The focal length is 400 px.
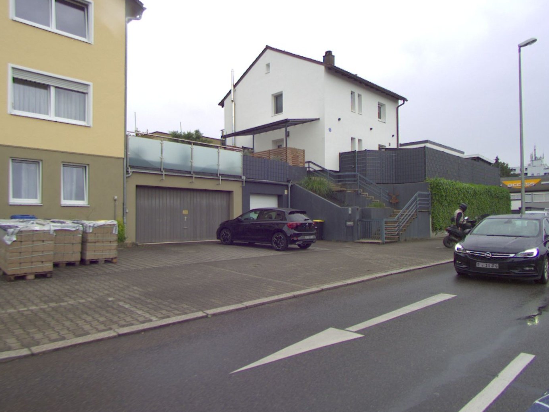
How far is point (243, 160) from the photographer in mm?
18603

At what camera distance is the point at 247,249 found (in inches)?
527

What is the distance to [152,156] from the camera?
1473 centimetres

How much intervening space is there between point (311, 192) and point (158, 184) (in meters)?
8.09

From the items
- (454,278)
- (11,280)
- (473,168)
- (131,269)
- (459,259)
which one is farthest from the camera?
(473,168)

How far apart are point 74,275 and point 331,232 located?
13.4 meters

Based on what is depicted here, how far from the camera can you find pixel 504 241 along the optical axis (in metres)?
9.16

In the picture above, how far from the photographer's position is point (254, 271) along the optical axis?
30.2 feet

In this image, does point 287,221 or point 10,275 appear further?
point 287,221

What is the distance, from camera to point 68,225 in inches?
338

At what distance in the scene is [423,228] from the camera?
20529 mm

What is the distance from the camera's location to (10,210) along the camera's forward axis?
11.0 metres

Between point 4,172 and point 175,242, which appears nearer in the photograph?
point 4,172

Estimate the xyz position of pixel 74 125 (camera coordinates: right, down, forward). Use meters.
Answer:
(-6.62, -2.57, 12.48)

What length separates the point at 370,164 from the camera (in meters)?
22.9

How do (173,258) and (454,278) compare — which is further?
(173,258)

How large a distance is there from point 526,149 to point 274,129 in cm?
1376

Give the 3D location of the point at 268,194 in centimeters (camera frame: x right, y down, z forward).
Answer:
(-35, -56, 2013)

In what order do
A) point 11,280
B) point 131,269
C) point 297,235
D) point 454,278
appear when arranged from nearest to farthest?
point 11,280, point 131,269, point 454,278, point 297,235

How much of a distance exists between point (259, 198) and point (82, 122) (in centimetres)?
923

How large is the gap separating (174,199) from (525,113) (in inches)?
758

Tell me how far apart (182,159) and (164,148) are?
0.94m

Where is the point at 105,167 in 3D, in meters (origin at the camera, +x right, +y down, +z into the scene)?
(-5.90, -1.30, 13.27)
